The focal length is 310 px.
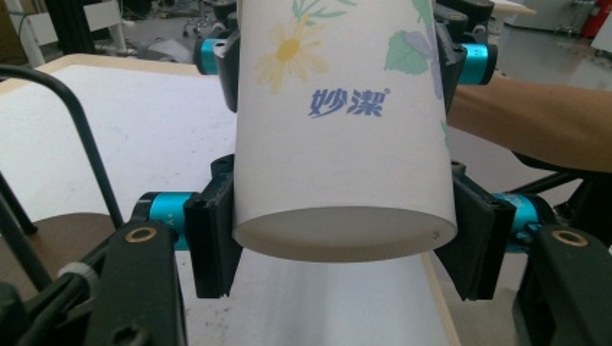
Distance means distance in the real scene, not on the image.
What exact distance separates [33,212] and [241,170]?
0.27 meters

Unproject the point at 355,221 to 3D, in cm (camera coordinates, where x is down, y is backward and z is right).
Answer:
(1.1, -7.2, 1.1)

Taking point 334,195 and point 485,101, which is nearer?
point 334,195

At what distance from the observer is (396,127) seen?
0.07 m

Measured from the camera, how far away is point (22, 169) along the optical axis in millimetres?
292

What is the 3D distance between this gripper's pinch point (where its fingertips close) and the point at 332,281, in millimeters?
135

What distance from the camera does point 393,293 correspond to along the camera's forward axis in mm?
224

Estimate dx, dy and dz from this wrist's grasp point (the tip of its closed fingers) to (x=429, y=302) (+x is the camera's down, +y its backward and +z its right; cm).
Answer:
(8.4, -10.8, 7.8)

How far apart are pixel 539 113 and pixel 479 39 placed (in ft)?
0.55

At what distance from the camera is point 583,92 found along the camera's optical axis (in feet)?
0.87

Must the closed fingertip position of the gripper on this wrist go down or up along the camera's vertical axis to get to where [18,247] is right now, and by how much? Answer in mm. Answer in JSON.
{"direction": "down", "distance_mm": 24}

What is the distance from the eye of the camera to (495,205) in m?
0.08

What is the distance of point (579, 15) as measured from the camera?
4311mm

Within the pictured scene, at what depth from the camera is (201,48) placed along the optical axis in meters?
0.13

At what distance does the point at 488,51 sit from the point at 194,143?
309 mm

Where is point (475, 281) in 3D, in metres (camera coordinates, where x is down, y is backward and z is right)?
(0.028, -0.081, 0.044)

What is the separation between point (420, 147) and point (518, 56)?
4.28 meters

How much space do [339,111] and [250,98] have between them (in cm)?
2.5

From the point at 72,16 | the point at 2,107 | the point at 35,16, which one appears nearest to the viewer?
the point at 2,107

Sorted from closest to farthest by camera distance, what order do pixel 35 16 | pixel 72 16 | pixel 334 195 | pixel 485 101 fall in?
pixel 334 195 < pixel 485 101 < pixel 72 16 < pixel 35 16

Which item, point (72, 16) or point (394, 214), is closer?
point (394, 214)

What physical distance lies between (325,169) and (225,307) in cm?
17.2

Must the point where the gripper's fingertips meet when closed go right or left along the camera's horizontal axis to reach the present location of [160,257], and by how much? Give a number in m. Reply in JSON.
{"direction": "left", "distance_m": 0.039}

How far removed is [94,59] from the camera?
1.831 feet

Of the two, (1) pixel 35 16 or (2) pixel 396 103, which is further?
(1) pixel 35 16

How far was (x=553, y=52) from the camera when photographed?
12.424 feet

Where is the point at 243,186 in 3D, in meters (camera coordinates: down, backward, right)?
(0.003, -0.079, -0.016)
